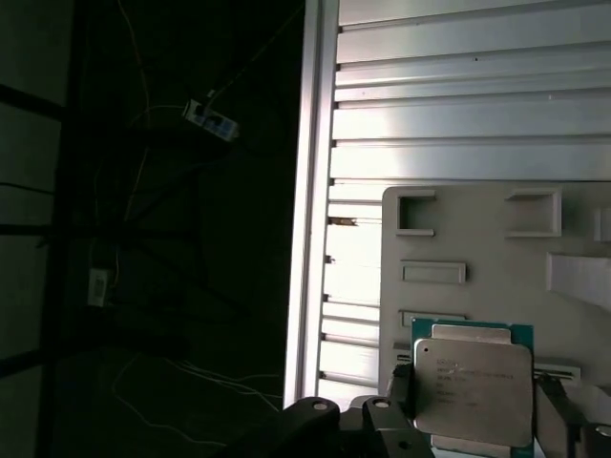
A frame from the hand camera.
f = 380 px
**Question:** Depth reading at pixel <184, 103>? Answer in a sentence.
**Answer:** From the viewpoint of this photo, pixel <184, 103> is 1.317 m away.

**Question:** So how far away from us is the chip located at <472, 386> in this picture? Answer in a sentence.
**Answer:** By my estimate, the chip located at <472, 386> is 0.153 m from the camera.

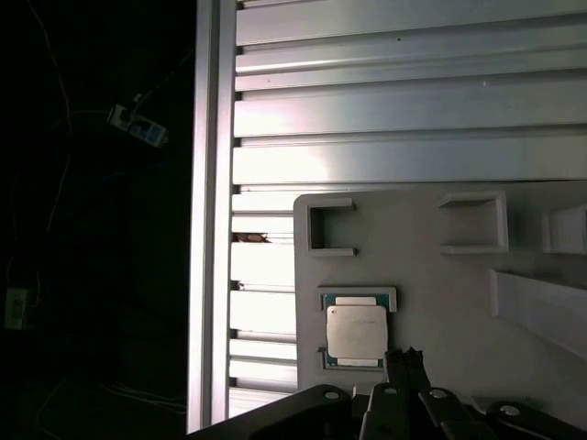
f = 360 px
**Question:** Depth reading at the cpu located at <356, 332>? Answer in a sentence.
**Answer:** From the viewpoint of this photo, the cpu located at <356, 332> is 0.253 m away.

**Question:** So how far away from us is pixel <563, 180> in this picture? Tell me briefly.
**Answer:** By my estimate, pixel <563, 180> is 0.246 m from the camera.

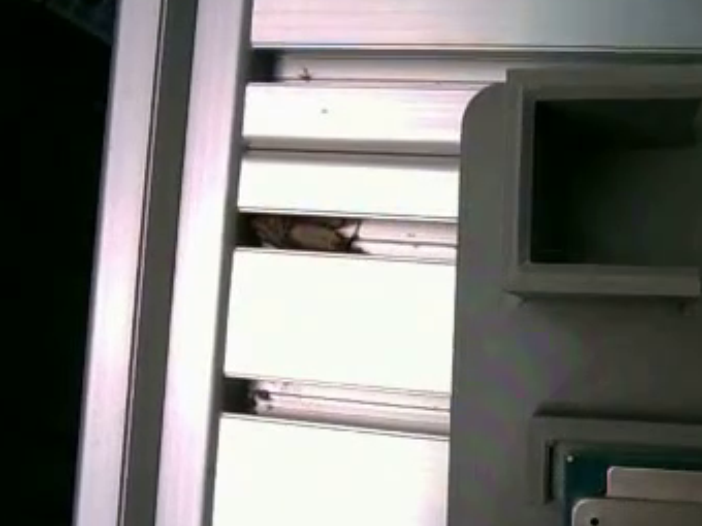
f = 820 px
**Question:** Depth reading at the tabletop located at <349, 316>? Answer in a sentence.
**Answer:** From the viewpoint of this photo, the tabletop located at <349, 316> is 0.179 m away.

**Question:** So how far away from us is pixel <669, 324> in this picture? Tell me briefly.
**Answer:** By my estimate, pixel <669, 324> is 0.151 m from the camera.

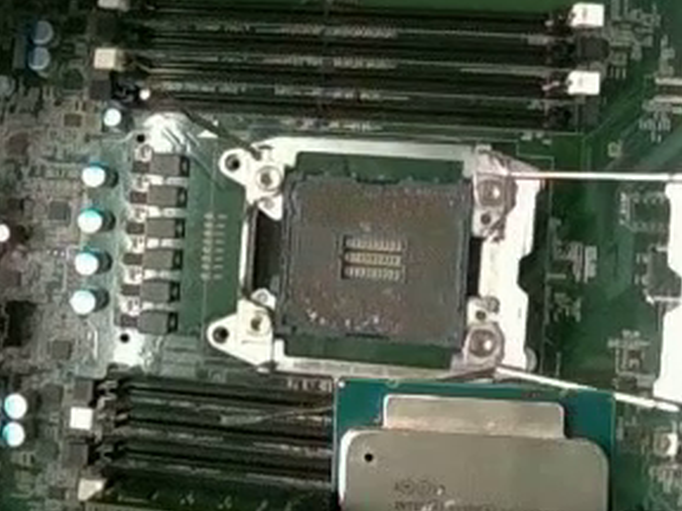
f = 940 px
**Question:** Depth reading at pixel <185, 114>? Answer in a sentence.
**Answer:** From the viewpoint of this photo, pixel <185, 114> is 0.290 m away.

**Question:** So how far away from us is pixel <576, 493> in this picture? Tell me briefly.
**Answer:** By my estimate, pixel <576, 493> is 0.152 m from the camera.

